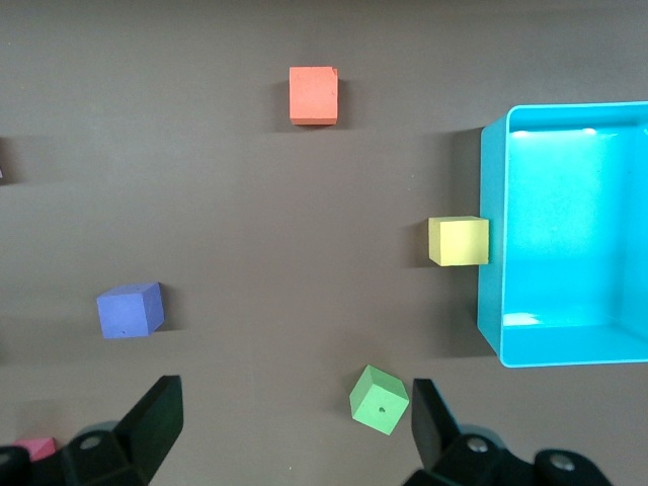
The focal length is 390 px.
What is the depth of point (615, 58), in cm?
53.5
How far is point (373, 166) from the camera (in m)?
0.554
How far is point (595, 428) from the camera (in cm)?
62.1
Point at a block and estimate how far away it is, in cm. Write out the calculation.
Position in the image: (379, 397)
Endpoints: (366, 425), (391, 375)
Span in pixels = sqrt((391 - 366)^2 + (425 - 375)^2) = 56 px
Actual span: about 8.0 cm
Distance from the camera = focal length * actual span / span in pixels = 390 * 8.0 / 56 = 55.7 cm
